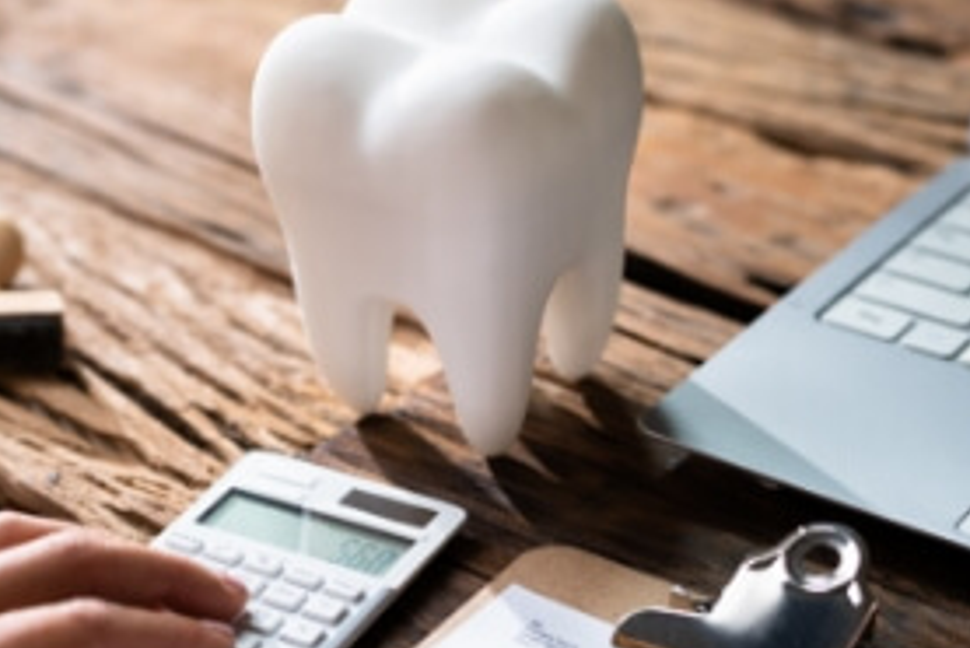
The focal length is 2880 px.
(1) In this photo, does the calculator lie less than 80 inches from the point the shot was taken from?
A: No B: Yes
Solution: B: Yes
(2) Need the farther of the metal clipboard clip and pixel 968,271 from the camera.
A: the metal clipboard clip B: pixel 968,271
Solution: B: pixel 968,271
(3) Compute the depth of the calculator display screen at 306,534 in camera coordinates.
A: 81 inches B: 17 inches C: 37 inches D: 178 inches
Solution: C: 37 inches
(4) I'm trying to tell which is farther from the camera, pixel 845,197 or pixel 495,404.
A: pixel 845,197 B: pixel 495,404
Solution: A: pixel 845,197
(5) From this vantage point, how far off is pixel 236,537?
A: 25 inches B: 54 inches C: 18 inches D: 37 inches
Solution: D: 37 inches
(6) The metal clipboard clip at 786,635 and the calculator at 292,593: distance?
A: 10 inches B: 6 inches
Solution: B: 6 inches
